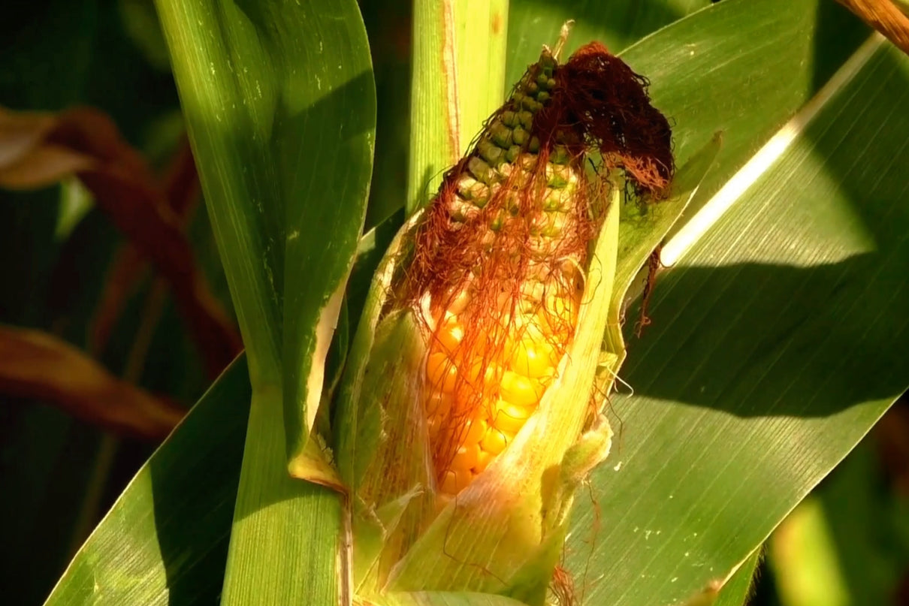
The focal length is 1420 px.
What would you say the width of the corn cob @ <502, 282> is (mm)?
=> Around 50 mm across.
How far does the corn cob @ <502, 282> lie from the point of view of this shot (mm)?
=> Looks like 437 mm.
